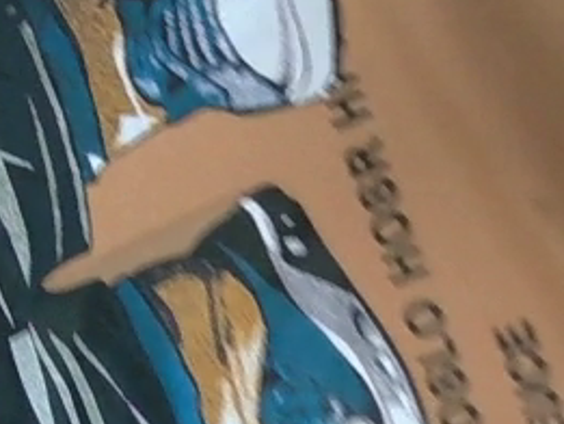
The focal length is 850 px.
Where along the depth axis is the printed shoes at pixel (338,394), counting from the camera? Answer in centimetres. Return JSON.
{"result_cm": 17.0}
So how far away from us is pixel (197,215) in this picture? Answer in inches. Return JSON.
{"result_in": 7.3}
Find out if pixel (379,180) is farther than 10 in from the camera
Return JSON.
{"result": false}
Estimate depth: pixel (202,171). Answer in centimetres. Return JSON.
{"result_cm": 18.5}
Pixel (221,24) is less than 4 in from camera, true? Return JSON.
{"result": false}
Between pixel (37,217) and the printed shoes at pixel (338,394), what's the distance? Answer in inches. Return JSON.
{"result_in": 3.4}
